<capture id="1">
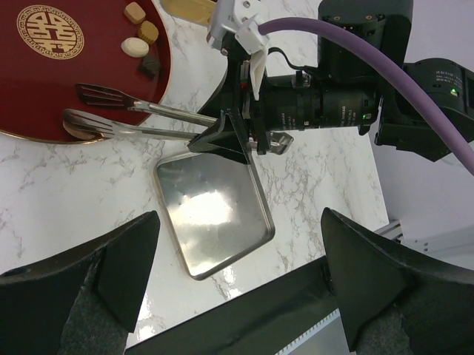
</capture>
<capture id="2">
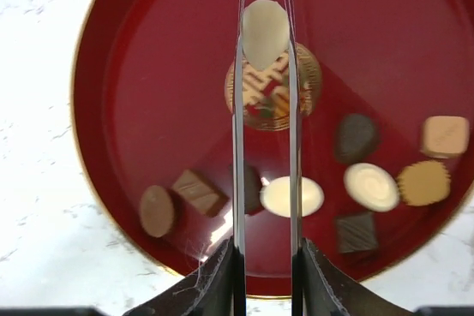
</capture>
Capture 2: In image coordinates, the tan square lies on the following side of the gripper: right.
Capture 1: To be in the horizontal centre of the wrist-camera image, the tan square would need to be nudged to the right.
